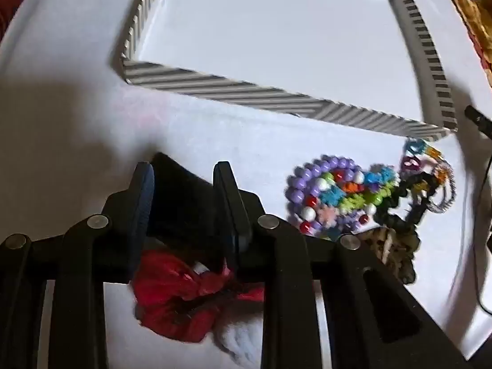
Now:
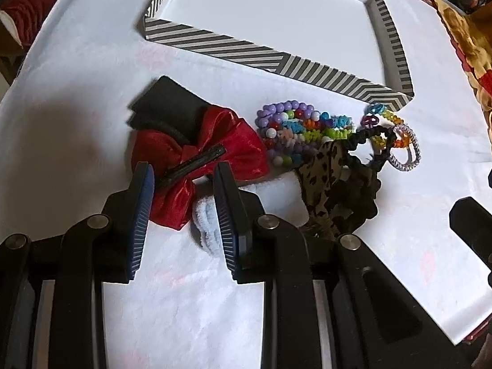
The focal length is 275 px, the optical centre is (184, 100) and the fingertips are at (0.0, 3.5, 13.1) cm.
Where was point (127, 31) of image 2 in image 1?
[101, 68]
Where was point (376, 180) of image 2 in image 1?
[415, 236]
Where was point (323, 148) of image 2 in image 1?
[367, 223]
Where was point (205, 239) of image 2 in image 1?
[234, 357]
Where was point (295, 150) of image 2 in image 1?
[335, 229]
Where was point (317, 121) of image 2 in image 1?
[360, 183]
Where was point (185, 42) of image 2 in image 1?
[185, 88]
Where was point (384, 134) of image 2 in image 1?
[425, 181]
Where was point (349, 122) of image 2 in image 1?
[392, 174]
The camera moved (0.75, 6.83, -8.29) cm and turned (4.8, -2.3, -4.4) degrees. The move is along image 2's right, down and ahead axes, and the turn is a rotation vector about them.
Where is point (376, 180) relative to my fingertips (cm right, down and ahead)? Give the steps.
Match in image 1: (415, 236)
Lens distortion: too large to triangulate
Depth ≈ 20.8 cm
Right of the camera ≈ 18.4 cm
Down from the camera ≈ 7.7 cm
From the fingertips = (right, down, depth) - fingertips = (18.4, 7.7, 20.8) - (0.0, 3.5, 13.1) = (18.4, 4.2, 7.7) cm
Between the fingers? no
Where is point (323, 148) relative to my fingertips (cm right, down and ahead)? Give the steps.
Match in image 1: (367, 223)
Lens distortion: too large to triangulate
Depth ≈ 20.5 cm
Right of the camera ≈ 11.5 cm
Down from the camera ≈ 4.0 cm
From the fingertips = (right, down, depth) - fingertips = (11.5, 4.0, 20.5) - (0.0, 3.5, 13.1) = (11.5, 0.5, 7.4) cm
Between the fingers? no
